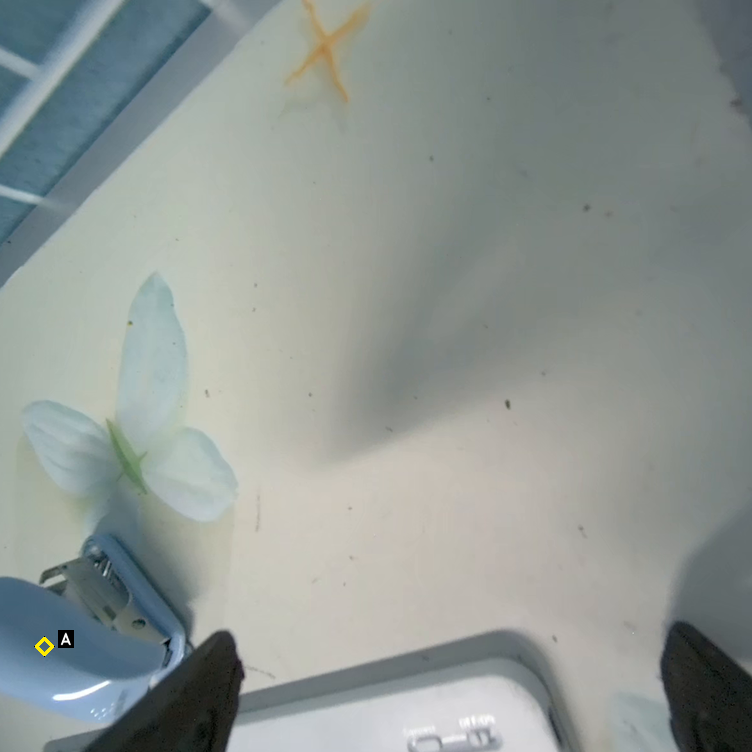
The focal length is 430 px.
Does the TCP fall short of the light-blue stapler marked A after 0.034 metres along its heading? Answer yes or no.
No
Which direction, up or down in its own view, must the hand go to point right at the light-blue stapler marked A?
down
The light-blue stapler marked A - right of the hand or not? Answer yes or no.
No
